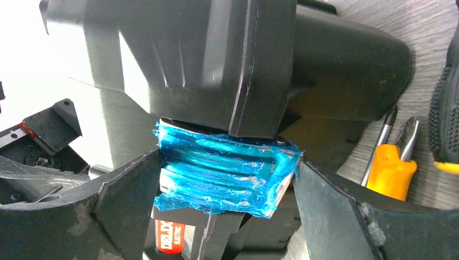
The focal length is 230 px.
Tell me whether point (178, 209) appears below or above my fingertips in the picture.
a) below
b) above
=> a
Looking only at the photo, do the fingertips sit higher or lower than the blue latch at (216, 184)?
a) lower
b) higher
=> b
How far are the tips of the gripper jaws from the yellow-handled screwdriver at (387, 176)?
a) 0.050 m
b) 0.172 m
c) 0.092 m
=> c
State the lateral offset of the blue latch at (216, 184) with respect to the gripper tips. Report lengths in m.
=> 0.006 m to the left
